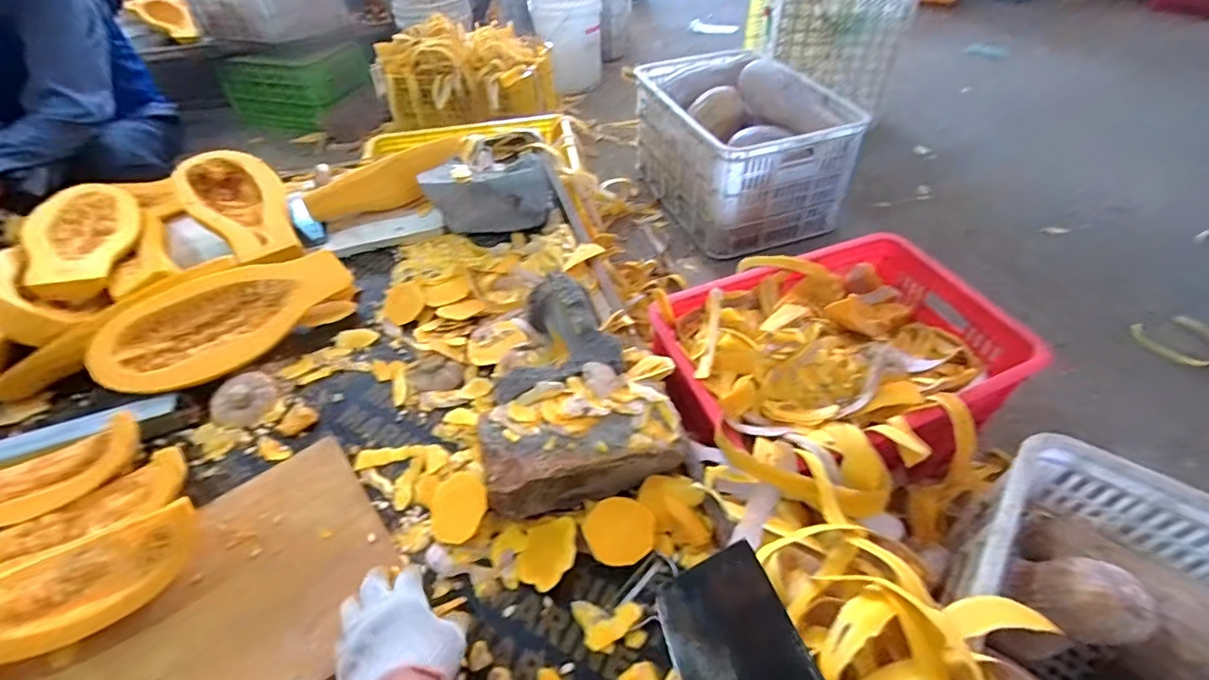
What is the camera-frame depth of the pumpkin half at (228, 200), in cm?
95.8
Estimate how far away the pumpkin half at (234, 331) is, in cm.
80.9
